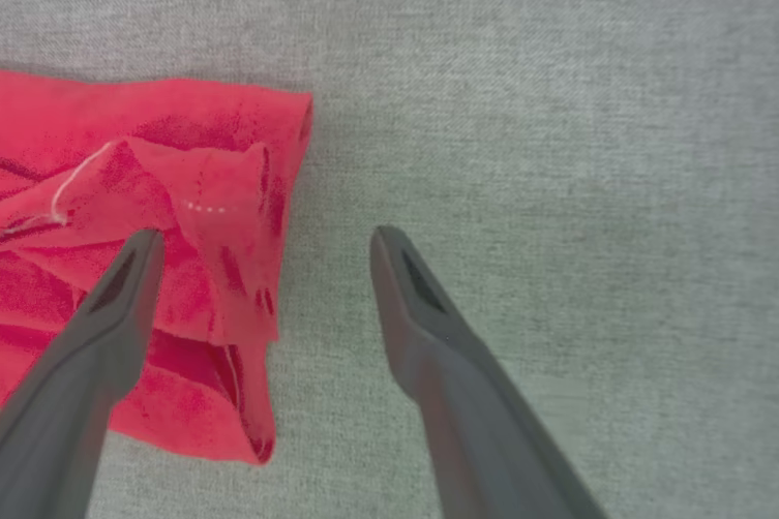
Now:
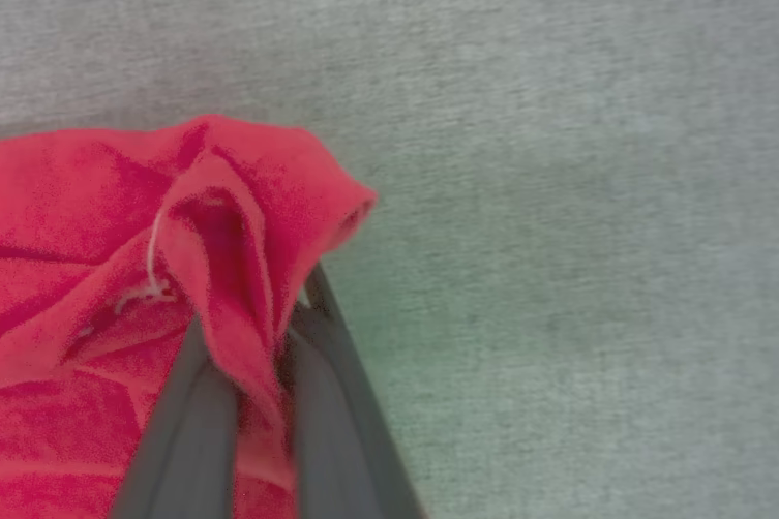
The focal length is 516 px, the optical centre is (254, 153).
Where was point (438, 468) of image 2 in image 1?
[760, 355]
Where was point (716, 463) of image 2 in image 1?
out of view
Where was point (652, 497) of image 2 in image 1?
out of view
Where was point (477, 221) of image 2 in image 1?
out of view
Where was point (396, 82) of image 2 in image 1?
out of view
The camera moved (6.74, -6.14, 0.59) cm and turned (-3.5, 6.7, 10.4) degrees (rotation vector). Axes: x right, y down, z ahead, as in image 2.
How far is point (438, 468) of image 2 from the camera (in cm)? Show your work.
Same point in image 1: (760, 355)
Lens distortion: too large to triangulate
Depth: about 13.1 cm
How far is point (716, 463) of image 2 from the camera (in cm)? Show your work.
Same point in image 1: out of view, so can't triangulate
Depth: about 12.3 cm
